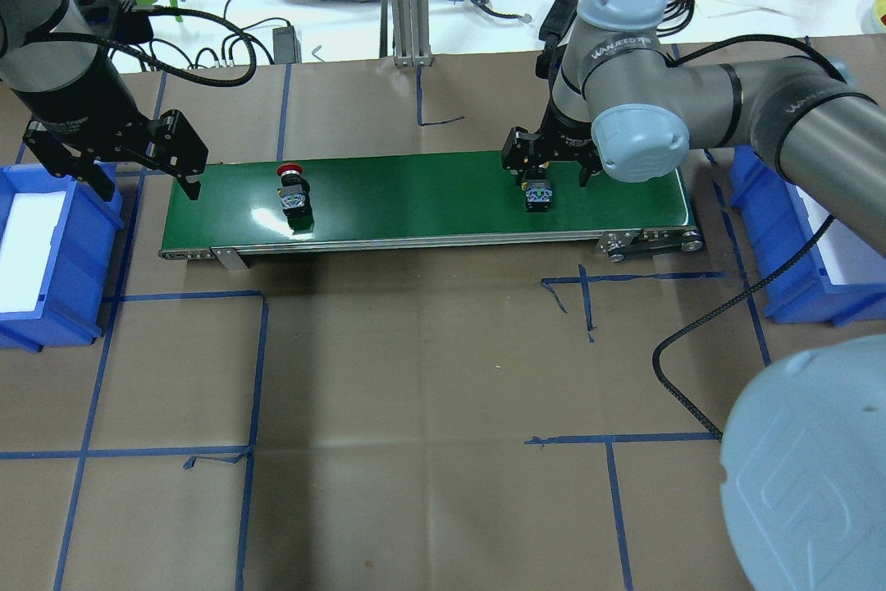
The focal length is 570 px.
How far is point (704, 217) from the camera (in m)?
0.91
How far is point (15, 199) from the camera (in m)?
0.95
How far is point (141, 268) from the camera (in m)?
0.93
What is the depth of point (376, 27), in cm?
122.7
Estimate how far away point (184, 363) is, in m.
0.86
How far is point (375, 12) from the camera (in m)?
1.24
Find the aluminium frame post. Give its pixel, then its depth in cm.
(411, 25), 98.7 cm
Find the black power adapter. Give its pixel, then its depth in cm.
(287, 48), 120.9 cm
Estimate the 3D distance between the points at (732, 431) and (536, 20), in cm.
114.2
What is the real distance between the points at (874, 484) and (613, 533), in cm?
59.3
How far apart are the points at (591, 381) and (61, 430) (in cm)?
76.3
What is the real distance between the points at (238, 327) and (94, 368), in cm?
22.2
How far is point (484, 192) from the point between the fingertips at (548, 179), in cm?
9.9
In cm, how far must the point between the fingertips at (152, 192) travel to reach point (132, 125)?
11.1
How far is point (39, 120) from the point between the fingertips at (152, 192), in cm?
14.4
